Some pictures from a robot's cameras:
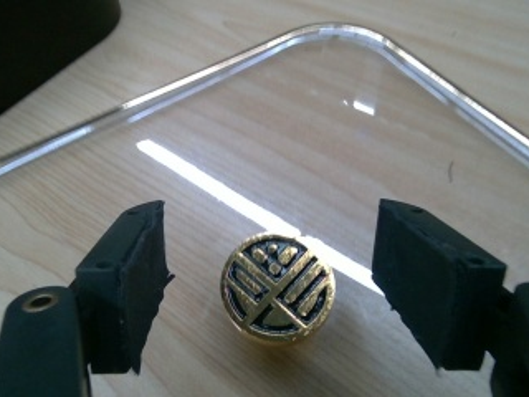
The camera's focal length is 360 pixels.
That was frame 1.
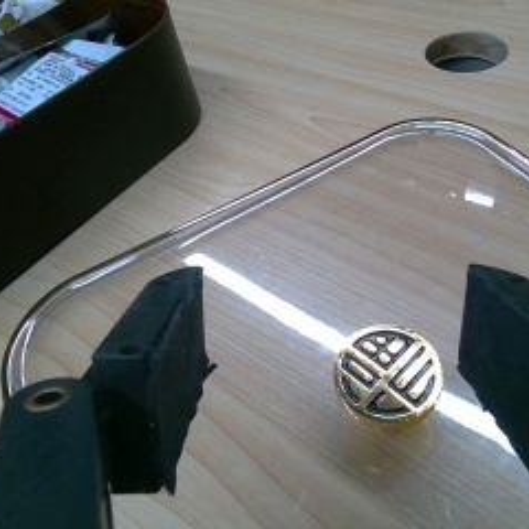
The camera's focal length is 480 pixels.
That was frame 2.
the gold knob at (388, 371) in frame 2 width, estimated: 3.3 cm
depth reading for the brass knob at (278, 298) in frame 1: 10.0 cm
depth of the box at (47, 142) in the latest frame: 21.9 cm
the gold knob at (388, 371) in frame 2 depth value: 14.6 cm
